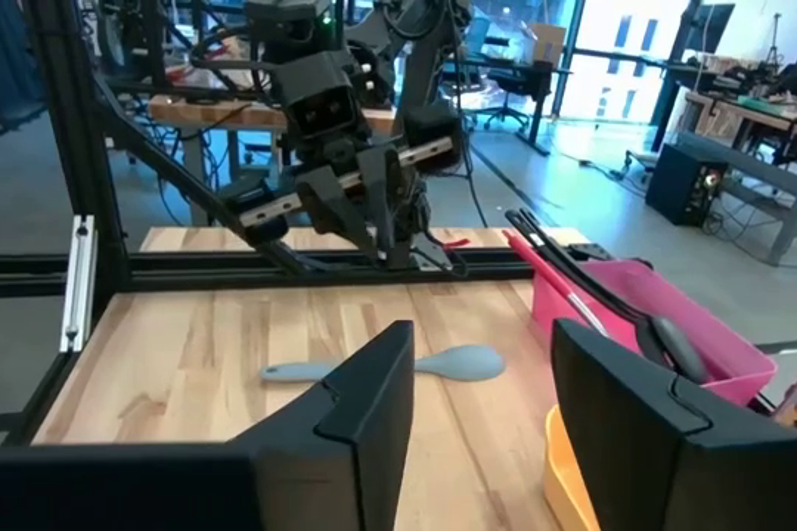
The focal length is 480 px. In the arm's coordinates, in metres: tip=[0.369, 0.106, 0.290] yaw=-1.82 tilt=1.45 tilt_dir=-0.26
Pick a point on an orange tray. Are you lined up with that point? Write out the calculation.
Orange tray: pixel (564, 488)
Going straight down, the gripper lands: below the picture
Offset right in the picture ~ 0.104 m
Offset up in the picture ~ 0.164 m
Picture right, in the arm's axes = (cos(yaw), sin(yaw)) = (cos(-1.82), sin(-1.82)) = (-0.247, -0.969)
Picture up, in the arm's axes = (-sin(yaw), cos(yaw)) = (0.969, -0.247)
Move = offset right * picture right + offset up * picture up = 0.104 * (-0.247, -0.969) + 0.164 * (0.969, -0.247) = (0.133, -0.141) m
Target = tip + move = (0.369, 0.106) + (0.133, -0.141) = (0.502, -0.035) m
Length of the move = sqrt(0.133**2 + (-0.141)**2) = 0.194 m
Lined up (within 0.02 m)? 0.194 >= 0.02, so no
